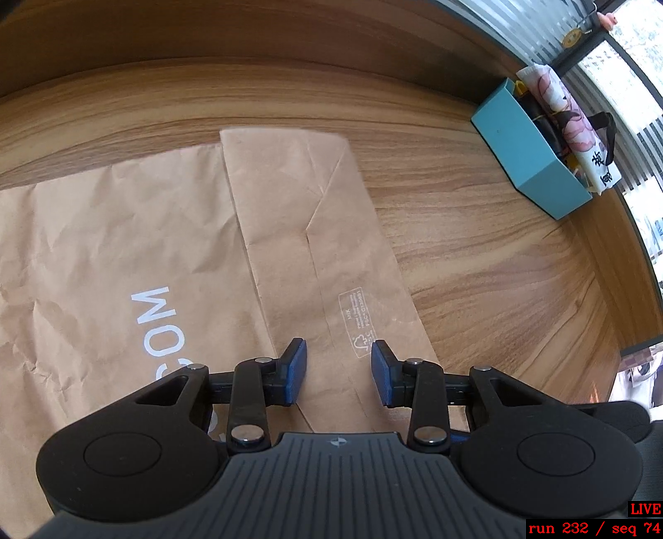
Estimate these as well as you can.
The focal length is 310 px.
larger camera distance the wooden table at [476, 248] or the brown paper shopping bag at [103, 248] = The wooden table
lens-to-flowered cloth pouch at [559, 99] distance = 12 in
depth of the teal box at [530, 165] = 15 in
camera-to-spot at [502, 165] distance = 16 in
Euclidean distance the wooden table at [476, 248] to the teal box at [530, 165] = 9 in
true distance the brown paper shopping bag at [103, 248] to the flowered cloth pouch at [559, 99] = 22 in
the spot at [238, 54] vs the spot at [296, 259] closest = The spot at [296, 259]
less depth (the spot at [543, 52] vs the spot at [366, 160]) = The spot at [366, 160]
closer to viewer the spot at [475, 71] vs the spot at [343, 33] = The spot at [343, 33]
